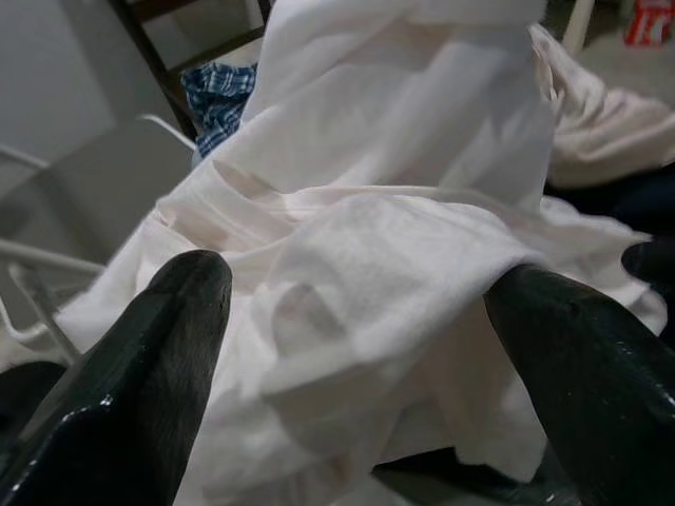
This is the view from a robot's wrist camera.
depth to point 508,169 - 9.0 in
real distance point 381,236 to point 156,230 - 5.8 in
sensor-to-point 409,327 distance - 3.7 in
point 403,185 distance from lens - 8.3 in
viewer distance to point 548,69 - 12.5 in
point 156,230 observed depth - 8.6 in
